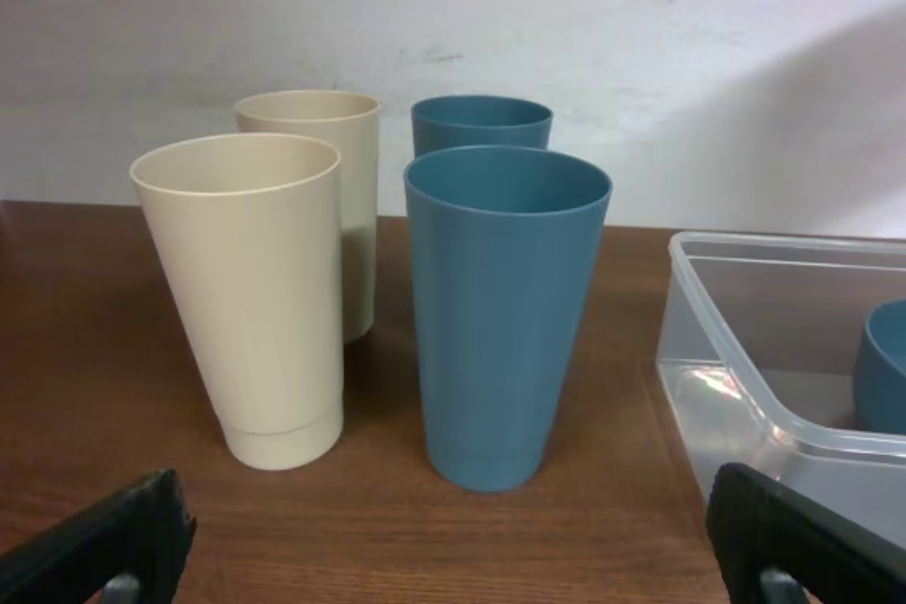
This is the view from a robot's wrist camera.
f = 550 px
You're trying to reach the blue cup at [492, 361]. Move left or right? Right
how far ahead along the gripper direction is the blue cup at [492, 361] 135 millimetres
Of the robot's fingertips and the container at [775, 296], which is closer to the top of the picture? The container at [775, 296]
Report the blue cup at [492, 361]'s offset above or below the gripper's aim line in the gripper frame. Down by 58 millimetres
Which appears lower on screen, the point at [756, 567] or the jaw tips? The point at [756, 567]
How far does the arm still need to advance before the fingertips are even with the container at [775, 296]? 259 millimetres
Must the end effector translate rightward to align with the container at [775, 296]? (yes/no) Yes
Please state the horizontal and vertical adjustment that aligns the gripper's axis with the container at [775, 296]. Right by 216 millimetres, down by 84 millimetres
